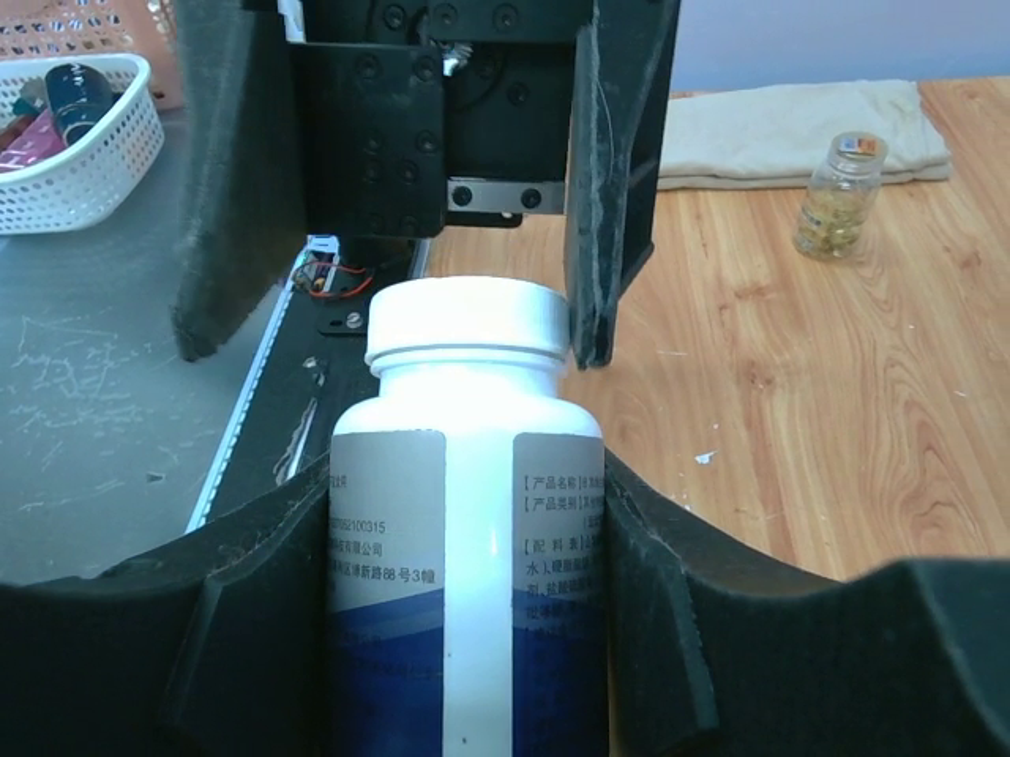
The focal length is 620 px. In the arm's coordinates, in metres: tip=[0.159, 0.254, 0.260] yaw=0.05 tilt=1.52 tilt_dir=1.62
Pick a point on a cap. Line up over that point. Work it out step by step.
Cap: pixel (464, 324)
Spot straight below the gripper: (473, 455)
Gap right in the picture ≈ 0.005 m
Gap up in the picture ≈ -0.009 m, after correcting for the viewing angle (in raw pixels, the point is above the landing spot)
Picture right, in the arm's axes = (cos(yaw), sin(yaw)) = (cos(0.05), sin(0.05)) = (0.999, 0.050)
Picture up, in the arm's axes = (-sin(yaw), cos(yaw)) = (-0.050, 0.999)
Move = gap right · picture right + gap up · picture up = 0.005 · (0.999, 0.050) + (-0.009) · (-0.050, 0.999) = (0.005, -0.009) m
New position = tip + move = (0.159, 0.254) + (0.005, -0.009) = (0.164, 0.245) m
Distance to move = √(0.005² + (-0.009)²) = 0.010 m
Lined up already (within 0.02 m)? 0.010 < 0.02, so yes
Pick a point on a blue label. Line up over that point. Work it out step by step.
Blue label: pixel (389, 671)
Spot straight below the gripper: (473, 455)
Gap right in the picture ≈ -0.008 m
Gap up in the picture ≈ -0.055 m
Picture right, in the arm's axes = (cos(yaw), sin(yaw)) = (cos(0.05), sin(0.05)) = (0.999, 0.050)
Picture up, in the arm's axes = (-sin(yaw), cos(yaw)) = (-0.050, 0.999)
Move = gap right · picture right + gap up · picture up = -0.008 · (0.999, 0.050) + (-0.055) · (-0.050, 0.999) = (-0.005, -0.055) m
New position = tip + move = (0.159, 0.254) + (-0.005, -0.055) = (0.154, 0.199) m
Distance to move = √((-0.005)² + (-0.055)²) = 0.055 m
Lined up already (within 0.02 m)? 0.055 ≥ 0.02, so no
